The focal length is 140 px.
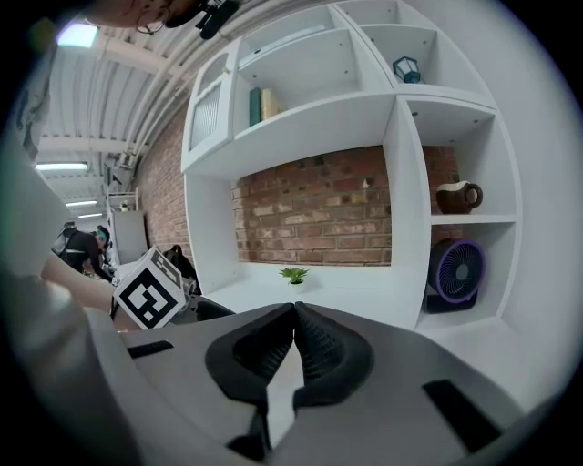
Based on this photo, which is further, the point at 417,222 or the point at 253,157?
the point at 253,157

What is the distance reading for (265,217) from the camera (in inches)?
27.73

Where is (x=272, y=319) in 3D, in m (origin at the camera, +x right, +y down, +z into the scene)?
(-0.014, 0.055, 0.080)

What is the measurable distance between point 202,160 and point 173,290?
0.464 meters

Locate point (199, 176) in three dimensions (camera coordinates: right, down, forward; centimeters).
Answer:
(-41.2, -25.8, 50.9)

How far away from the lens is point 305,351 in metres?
0.088

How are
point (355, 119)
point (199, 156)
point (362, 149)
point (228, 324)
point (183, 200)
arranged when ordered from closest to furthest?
point (228, 324) < point (355, 119) < point (199, 156) < point (362, 149) < point (183, 200)

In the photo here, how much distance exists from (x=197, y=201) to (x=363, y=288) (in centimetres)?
75.6

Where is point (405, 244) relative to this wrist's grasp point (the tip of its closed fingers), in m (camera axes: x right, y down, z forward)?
(0.287, -0.028, 0.181)

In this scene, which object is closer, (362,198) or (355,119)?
(355,119)

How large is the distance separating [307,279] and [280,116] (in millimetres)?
557

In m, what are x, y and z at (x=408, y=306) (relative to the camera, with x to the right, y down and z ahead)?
(0.272, 0.170, 0.246)

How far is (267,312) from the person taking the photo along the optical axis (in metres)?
0.089

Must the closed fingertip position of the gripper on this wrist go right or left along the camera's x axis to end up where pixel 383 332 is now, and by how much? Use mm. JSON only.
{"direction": "right", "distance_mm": 57}

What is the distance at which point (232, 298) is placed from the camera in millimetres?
491

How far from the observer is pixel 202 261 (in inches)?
20.71

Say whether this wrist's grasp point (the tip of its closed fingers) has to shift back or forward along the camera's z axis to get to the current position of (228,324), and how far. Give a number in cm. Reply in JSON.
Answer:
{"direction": "back", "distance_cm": 3.8}

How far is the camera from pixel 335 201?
21.93 inches

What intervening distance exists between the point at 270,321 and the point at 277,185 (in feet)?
2.132

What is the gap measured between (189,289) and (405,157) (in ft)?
1.549

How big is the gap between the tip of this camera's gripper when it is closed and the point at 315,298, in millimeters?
393

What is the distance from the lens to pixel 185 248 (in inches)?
44.44

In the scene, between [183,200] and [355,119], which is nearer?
[355,119]

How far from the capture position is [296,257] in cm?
66.5

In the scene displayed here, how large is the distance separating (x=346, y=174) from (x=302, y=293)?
0.509m

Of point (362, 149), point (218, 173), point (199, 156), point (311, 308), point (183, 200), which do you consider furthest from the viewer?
point (183, 200)

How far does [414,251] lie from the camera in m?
0.241
